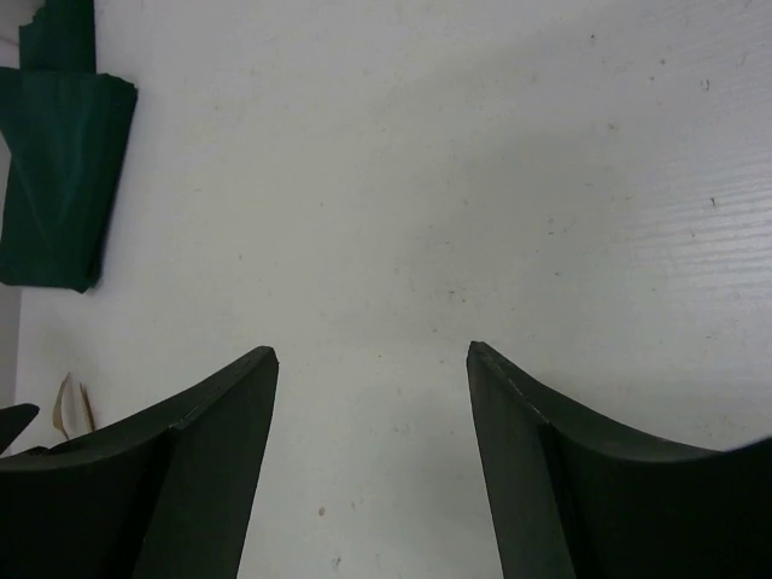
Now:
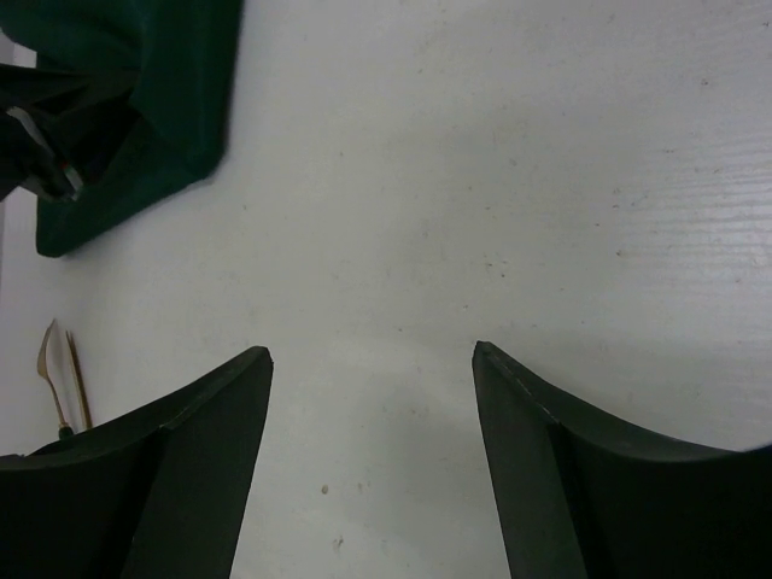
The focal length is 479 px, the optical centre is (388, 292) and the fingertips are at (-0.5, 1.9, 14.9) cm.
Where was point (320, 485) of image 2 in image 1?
[317, 508]
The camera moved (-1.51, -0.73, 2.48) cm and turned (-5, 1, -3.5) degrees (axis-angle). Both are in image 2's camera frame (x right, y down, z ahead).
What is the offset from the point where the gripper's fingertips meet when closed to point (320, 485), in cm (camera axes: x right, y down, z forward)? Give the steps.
Same point in image 1: (317, 508)
Lens distortion: small
With the camera's turn undone = (317, 508) rotated by (5, -1, 3.5) degrees = (300, 455)
Parallax in y = 455 − 485 = -30 px
Pixels from centre = 455 − 292 = 163 px
Depth = (focal length × move down − pixels from centre × move ahead) / parallax = (479 × (-0.73) − 163 × 2.48) / (-30) = (-349.67 − 404.24) / (-30) = -753.91 / (-30) = 25.1 cm
Right of the camera = (x − centre x) × depth / focal length = (320 − 388) × 25.1 / 479 = -3.6 cm
Down from the camera = (y − centre y) × depth / focal length = (485 − 292) × 25.1 / 479 = 10.1 cm
From the fingertips = (right, down, depth) − fingertips = (-3.6, 10.1, 25.1) − (-0.5, 1.9, 14.9) = (-3.1, 8.2, 10.2) cm
Between the fingers? no
